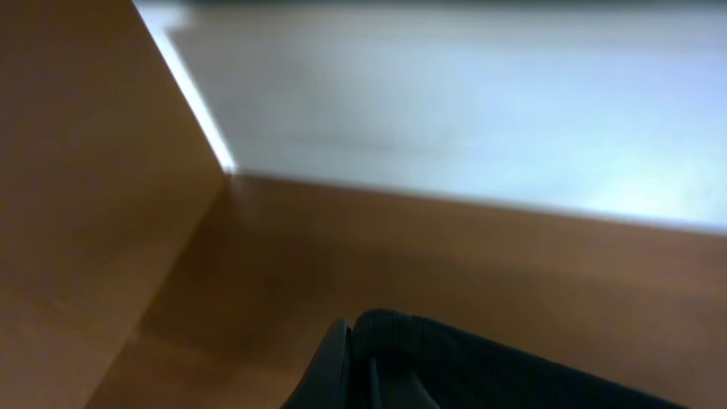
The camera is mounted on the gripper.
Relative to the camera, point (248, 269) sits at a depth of 74 cm.
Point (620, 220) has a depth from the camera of 74 cm.
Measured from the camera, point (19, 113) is 47 cm away.
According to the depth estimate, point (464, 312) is 65 cm from the camera.
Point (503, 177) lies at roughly 73 cm from the camera.
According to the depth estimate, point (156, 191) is 70 cm from the camera.
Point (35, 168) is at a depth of 50 cm.
